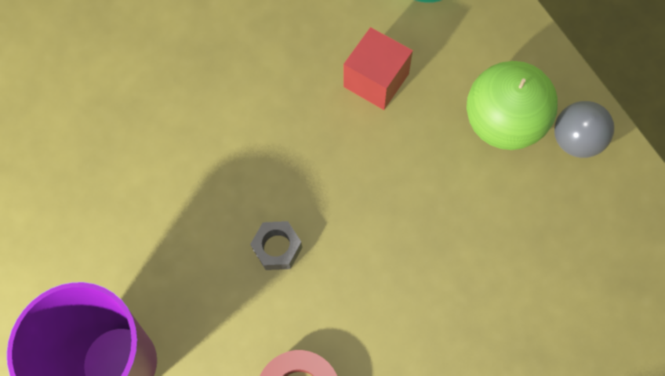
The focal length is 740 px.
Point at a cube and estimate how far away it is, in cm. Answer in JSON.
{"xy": [376, 68], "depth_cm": 56.0}
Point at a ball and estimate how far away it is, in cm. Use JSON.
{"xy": [584, 129], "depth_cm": 53.8}
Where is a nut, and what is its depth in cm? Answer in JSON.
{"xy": [273, 231], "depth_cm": 54.7}
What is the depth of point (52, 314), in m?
0.47
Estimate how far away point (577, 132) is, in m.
0.54
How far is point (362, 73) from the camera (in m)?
0.56
